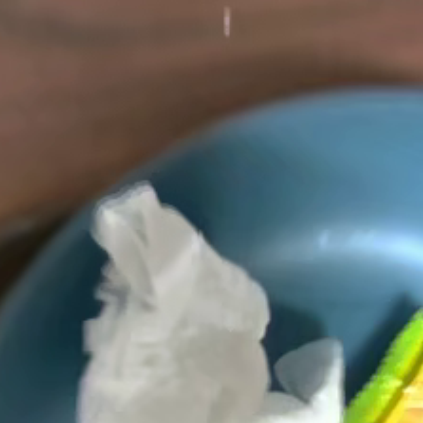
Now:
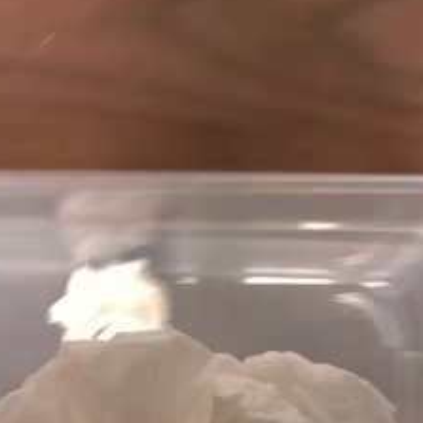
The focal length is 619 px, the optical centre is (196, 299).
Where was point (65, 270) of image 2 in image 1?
out of view
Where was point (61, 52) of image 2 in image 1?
out of view
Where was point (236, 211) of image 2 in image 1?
out of view
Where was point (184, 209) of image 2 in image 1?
out of view
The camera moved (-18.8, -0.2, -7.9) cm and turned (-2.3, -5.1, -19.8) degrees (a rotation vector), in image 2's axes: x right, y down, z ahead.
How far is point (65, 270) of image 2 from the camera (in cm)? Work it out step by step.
Match in image 1: out of view, so can't triangulate
Depth by eye ~ 28.2 cm
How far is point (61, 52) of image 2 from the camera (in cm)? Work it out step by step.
Match in image 1: out of view, so can't triangulate
Depth by eye ~ 30.5 cm
